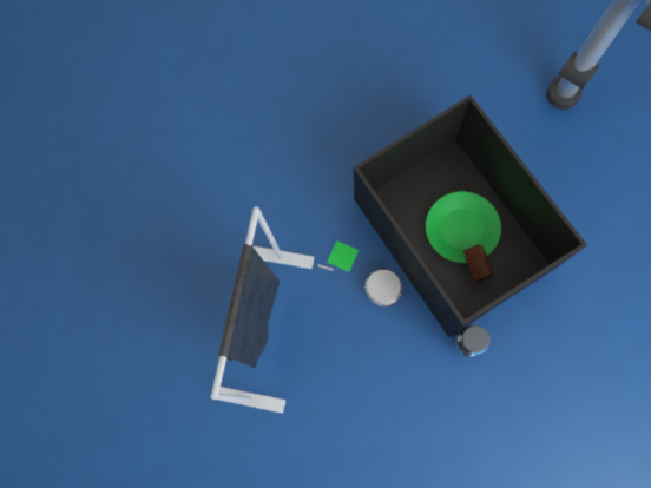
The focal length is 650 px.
Please determine how far apart the block at pixel (479, 263) and the can at pixel (383, 287) are. Use a full sentence.

As the crow flies, the block at pixel (479, 263) to the can at pixel (383, 287) is 0.7 ft.

what depth is the jar at pixel (472, 341) at
Use a full sentence.

The scene depth at the jar at pixel (472, 341) is 4.6 ft.

Give the depth of the tile at pixel (342, 256) relative to the camera. Use a full sentence.

The camera sees the tile at pixel (342, 256) at a depth of 5.1 ft.

How far are the surface at (447, 112) and the tile at pixel (342, 256) from each other? Use a full sentence.

A string stretched from the surface at (447, 112) to the tile at pixel (342, 256) would measure 1.4 ft.

Let me know the depth of the can at pixel (383, 287). Use a full sentence.

From the lens, the can at pixel (383, 287) is about 4.9 ft away.

What depth would a depth sensor at the camera report for the block at pixel (479, 263)? Use a full sentence.

From the viewpoint of this photo, the block at pixel (479, 263) is 4.9 ft away.

